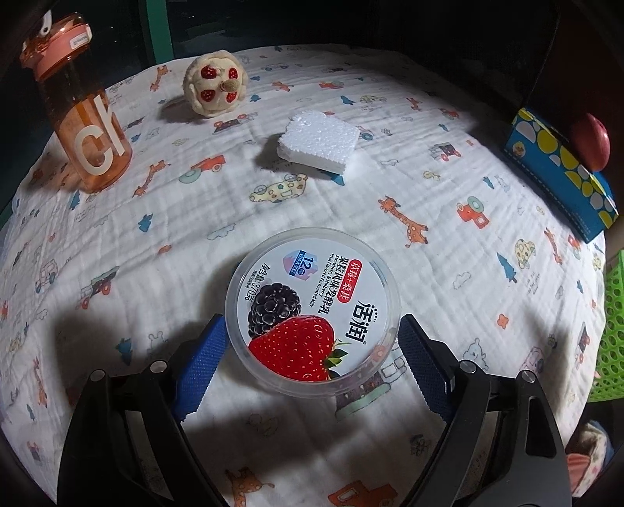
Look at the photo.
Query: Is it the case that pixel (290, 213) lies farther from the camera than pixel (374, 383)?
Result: yes
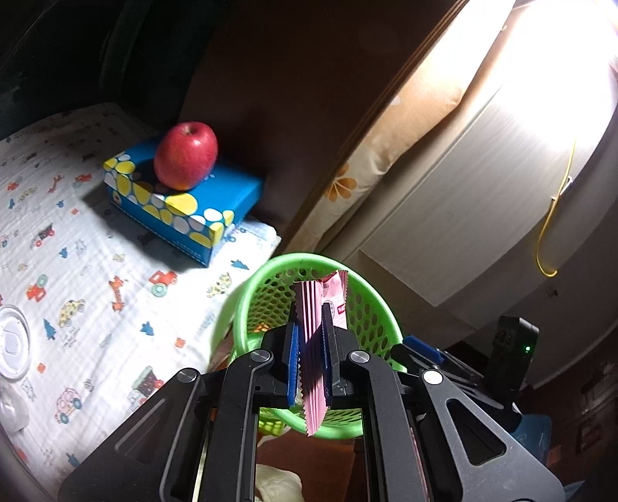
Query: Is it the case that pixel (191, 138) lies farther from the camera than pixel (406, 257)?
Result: no
